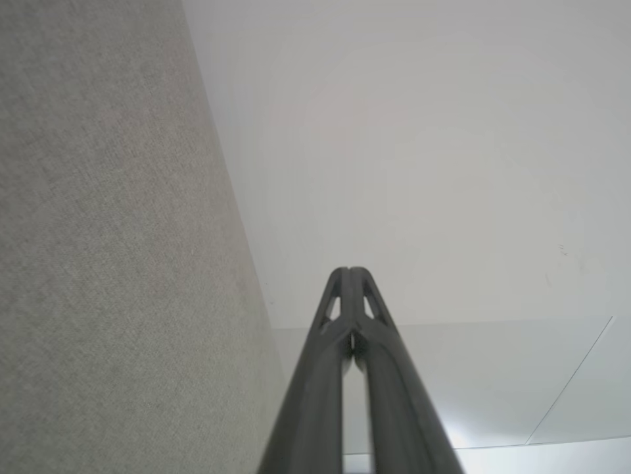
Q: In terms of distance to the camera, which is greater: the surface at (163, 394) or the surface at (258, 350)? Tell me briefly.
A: Looks like the surface at (258, 350).
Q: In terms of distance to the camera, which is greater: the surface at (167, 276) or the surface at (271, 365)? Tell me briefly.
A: Looks like the surface at (271, 365).
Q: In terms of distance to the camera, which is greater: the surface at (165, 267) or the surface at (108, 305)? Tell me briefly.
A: Looks like the surface at (165, 267).
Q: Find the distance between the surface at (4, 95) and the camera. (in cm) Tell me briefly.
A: Its depth is about 14.2 cm.
